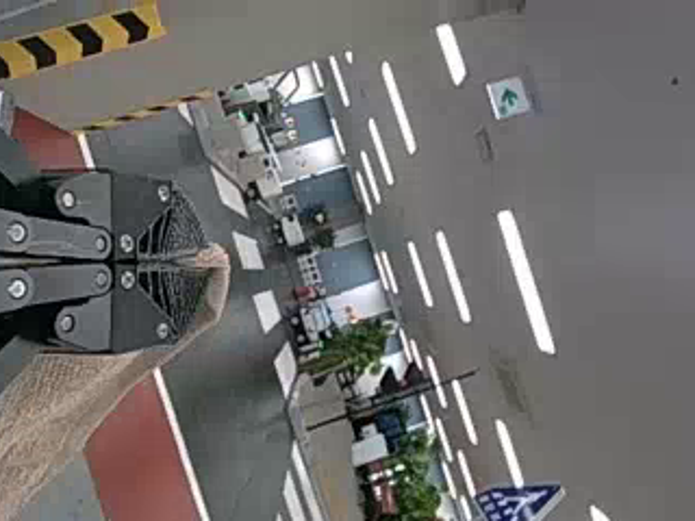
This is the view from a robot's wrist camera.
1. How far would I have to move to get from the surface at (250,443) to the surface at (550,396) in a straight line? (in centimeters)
272 cm
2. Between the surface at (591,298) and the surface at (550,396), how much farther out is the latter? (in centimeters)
123 cm
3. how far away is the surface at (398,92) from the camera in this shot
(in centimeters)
620 cm
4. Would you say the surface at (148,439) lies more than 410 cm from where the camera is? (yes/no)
No
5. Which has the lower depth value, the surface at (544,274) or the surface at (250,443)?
The surface at (544,274)
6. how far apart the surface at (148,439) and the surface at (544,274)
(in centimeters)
289 cm
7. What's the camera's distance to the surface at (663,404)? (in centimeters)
257 cm
